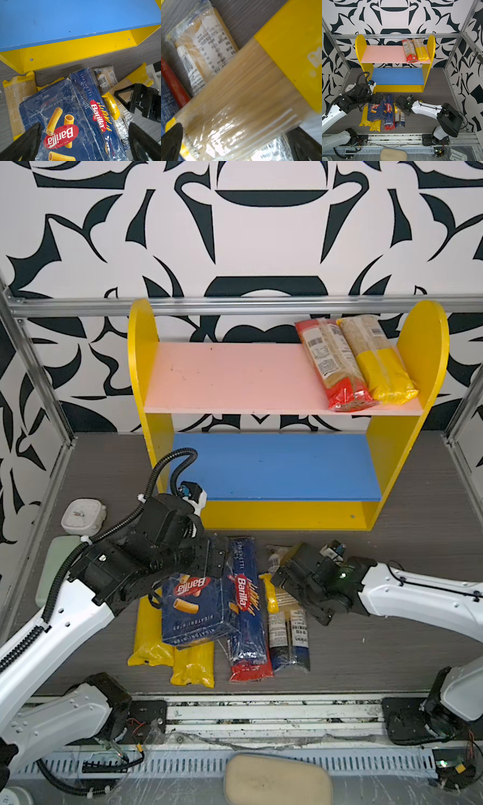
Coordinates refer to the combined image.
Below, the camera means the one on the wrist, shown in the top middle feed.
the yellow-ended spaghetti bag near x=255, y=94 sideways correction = 1.5cm right
